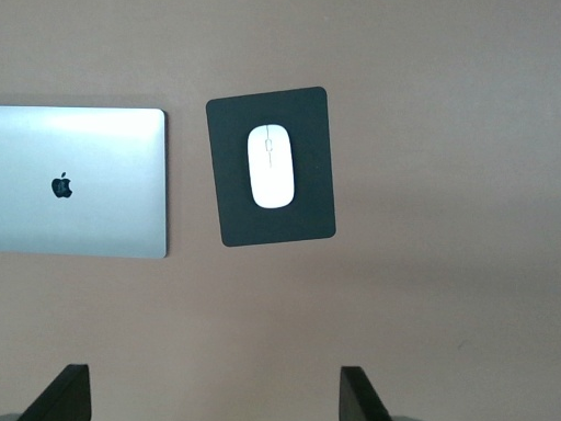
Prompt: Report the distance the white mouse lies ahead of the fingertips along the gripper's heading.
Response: 16.4 in.

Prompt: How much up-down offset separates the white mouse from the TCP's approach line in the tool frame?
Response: 4.4 in up.

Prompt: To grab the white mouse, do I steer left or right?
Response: Right.

